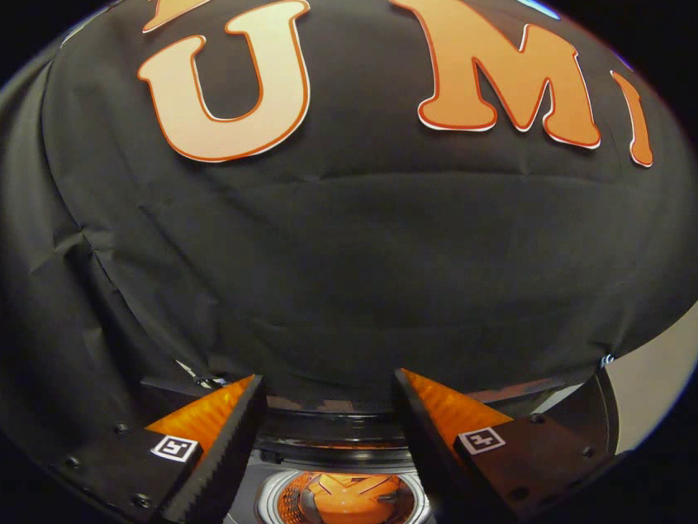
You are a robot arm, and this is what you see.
* **pixel (552, 217) camera depth (cm):** 37.6
* **depth reading for pixel (479, 202) (cm):** 38.0
* **pixel (521, 222) ↔ pixel (112, 309) distance (cm):** 87.2
